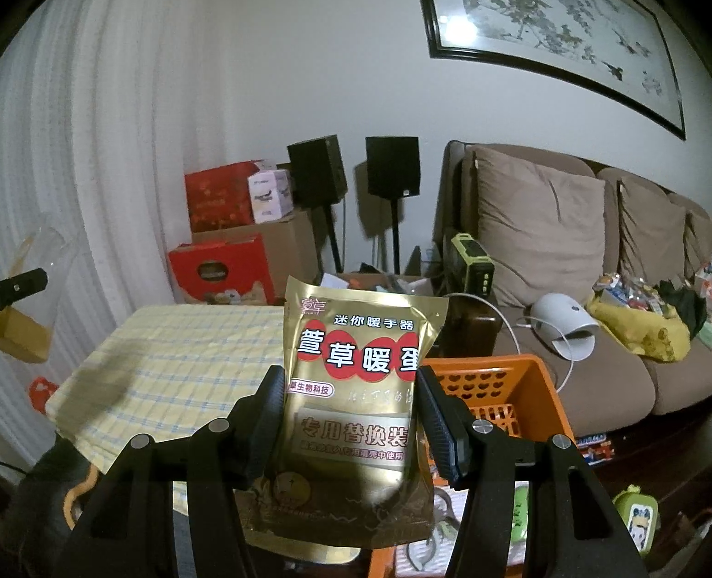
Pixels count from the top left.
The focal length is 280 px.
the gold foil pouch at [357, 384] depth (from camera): 11.1 centimetres
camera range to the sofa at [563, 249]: 72.2 centimetres
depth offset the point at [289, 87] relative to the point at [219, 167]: 15.4 centimetres
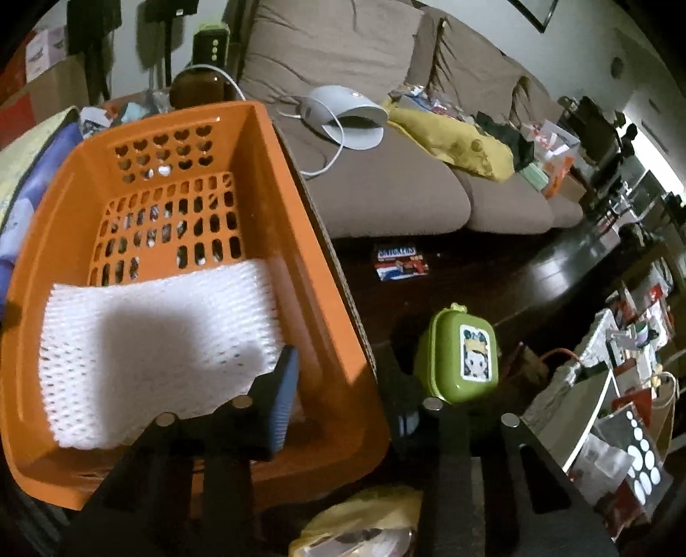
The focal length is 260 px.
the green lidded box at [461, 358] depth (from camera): 54.1 centimetres
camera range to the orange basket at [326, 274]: 12.8 centimetres
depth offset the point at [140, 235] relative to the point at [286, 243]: 5.7 centimetres
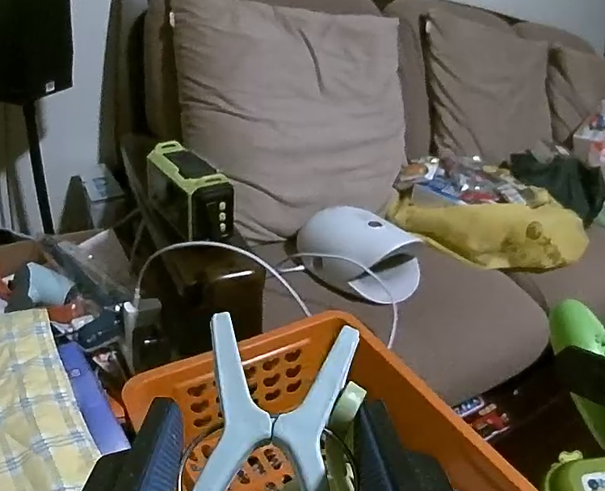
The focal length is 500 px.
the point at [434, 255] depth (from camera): 93.9 centimetres
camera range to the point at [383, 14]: 116.8 centimetres
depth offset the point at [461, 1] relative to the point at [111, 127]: 38.1 centimetres
